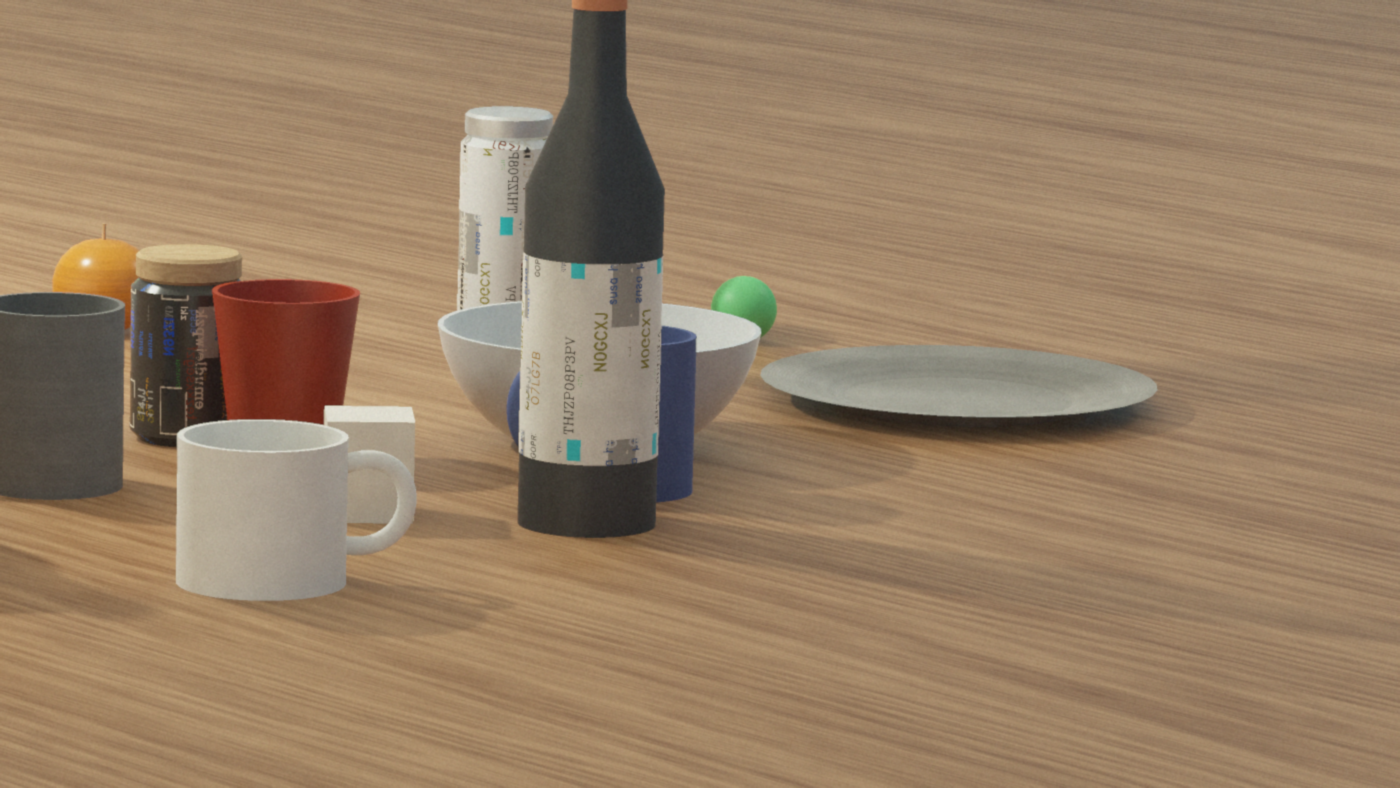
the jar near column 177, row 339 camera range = 3.4m
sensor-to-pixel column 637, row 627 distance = 2.9m
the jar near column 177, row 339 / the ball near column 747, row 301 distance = 0.5m
